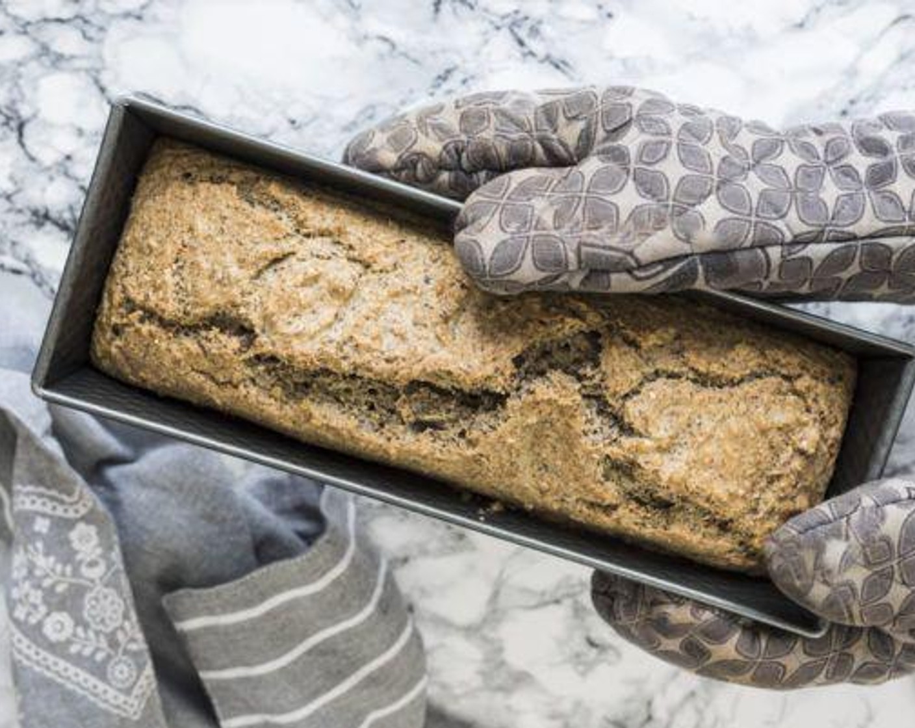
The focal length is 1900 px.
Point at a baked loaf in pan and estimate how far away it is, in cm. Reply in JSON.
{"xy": [466, 365], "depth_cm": 66.8}
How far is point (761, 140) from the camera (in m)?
0.676
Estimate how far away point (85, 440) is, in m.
0.795
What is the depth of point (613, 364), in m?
0.676
